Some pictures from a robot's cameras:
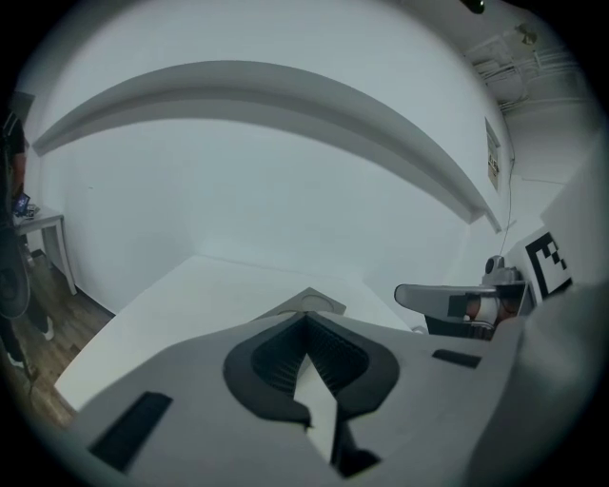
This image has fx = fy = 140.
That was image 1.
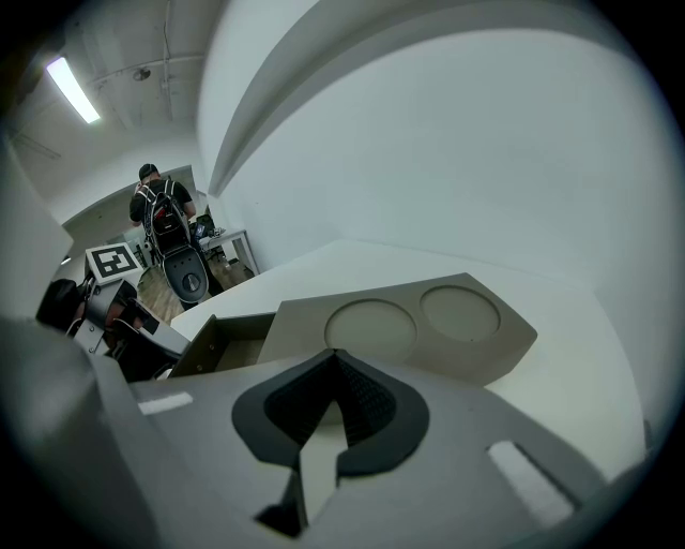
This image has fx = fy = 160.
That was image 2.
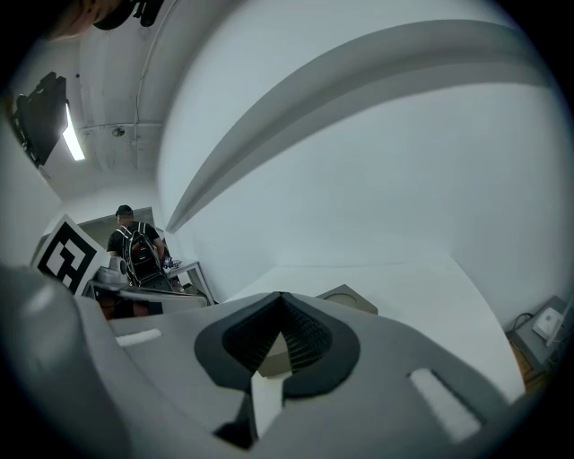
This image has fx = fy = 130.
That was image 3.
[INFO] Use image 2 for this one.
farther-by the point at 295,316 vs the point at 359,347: 1 inch.
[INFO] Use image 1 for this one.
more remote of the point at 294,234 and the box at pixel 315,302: The point at 294,234.
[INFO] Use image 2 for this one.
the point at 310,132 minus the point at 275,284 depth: 6 inches.
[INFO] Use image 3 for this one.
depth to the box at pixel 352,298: 11 inches.
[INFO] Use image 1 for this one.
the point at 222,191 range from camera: 19 inches.
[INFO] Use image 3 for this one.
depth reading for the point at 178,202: 49 inches.
